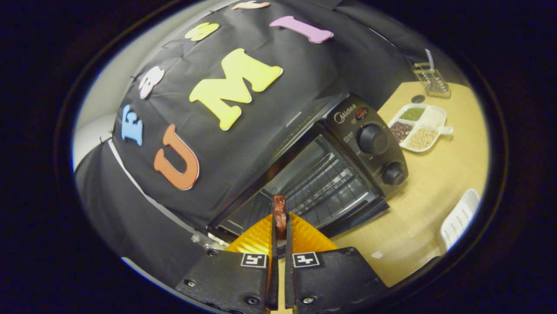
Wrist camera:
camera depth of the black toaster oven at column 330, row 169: 33 cm
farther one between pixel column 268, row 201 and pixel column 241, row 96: pixel column 241, row 96
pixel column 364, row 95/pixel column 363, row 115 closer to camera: pixel column 363, row 115
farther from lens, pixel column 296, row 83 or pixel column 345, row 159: pixel column 296, row 83
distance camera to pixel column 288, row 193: 41 cm
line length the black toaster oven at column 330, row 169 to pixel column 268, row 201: 20 cm
